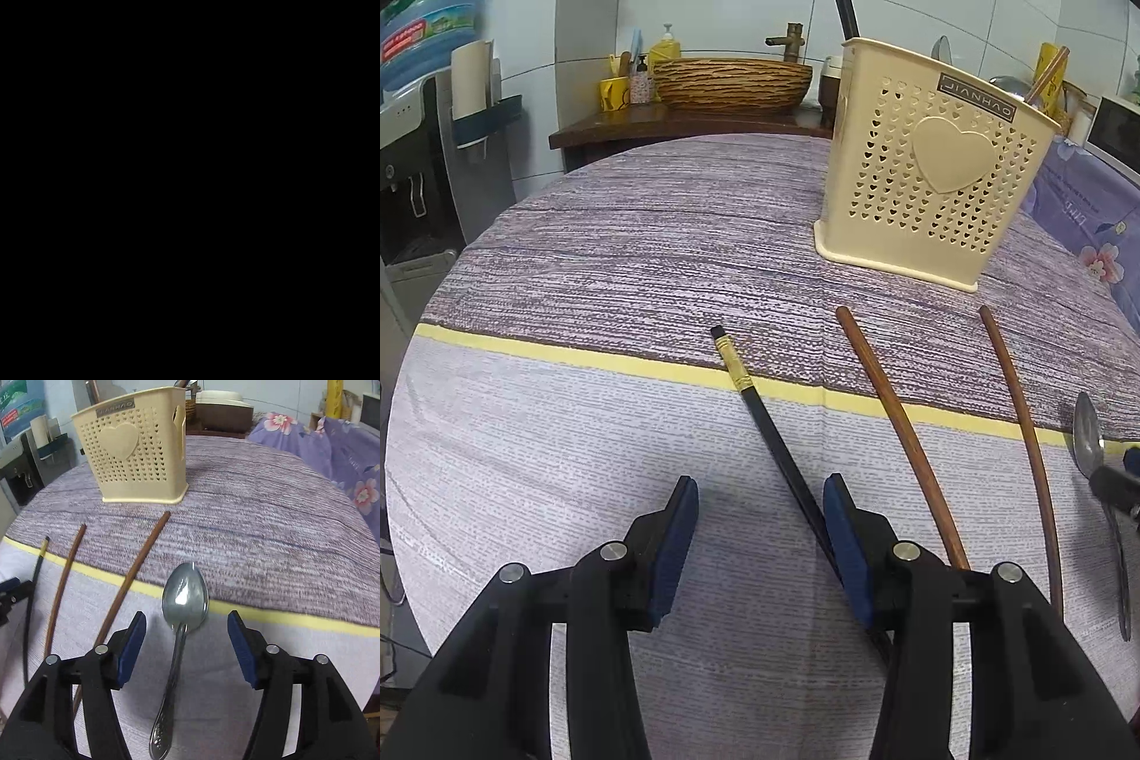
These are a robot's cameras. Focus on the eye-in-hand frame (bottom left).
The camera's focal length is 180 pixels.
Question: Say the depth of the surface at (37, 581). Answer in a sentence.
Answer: I'd estimate 16.6cm.

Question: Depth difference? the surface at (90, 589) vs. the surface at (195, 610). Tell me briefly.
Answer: Estimated 3.0cm.

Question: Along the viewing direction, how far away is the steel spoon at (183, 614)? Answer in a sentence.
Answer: The steel spoon at (183, 614) sits about 12.8cm away.

